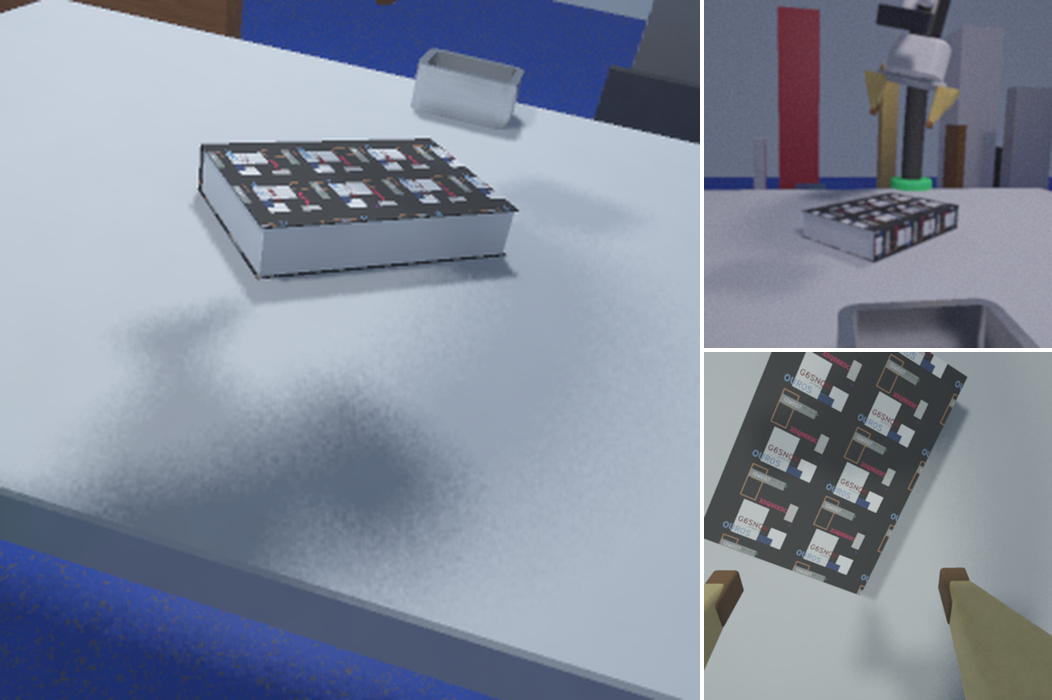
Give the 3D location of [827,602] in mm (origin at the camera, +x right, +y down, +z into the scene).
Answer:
(-43, 66, 266)

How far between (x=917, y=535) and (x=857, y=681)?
0.148 meters

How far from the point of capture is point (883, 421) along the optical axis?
20.9 centimetres

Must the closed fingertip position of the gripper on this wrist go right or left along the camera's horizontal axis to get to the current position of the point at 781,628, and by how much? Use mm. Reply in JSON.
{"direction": "left", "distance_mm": 68}

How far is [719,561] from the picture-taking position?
24.0cm

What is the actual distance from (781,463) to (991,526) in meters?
0.188

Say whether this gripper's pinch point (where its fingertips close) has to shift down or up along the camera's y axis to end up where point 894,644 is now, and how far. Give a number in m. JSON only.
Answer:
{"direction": "down", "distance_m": 0.091}

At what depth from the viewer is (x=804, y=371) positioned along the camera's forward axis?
0.193 meters

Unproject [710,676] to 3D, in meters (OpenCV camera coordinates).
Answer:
(-0.140, 0.126, 0.260)

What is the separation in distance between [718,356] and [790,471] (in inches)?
3.67

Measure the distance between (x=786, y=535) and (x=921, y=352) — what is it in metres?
0.151

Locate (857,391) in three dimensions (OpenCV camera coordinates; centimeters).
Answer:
(-1.3, -8.7, 20.2)

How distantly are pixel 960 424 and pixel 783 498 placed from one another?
153 mm

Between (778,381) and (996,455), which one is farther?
(996,455)

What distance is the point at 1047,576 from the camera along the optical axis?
30.7cm

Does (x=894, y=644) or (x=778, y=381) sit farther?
(x=894, y=644)

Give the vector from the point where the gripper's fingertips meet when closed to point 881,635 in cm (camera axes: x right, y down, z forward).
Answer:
(1.7, 8.0, 17.3)

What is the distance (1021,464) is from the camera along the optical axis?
274mm

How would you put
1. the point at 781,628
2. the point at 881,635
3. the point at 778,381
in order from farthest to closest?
1. the point at 881,635
2. the point at 781,628
3. the point at 778,381

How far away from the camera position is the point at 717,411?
0.218 m

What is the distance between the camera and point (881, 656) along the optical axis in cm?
28.9

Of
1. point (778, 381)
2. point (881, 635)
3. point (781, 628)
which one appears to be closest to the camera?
point (778, 381)

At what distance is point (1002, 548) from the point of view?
28.9 centimetres

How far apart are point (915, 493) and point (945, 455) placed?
4.0 cm

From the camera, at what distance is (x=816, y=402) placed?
7.81 inches

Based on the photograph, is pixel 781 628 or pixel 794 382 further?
pixel 781 628

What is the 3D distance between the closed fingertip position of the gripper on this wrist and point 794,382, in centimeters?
14.1
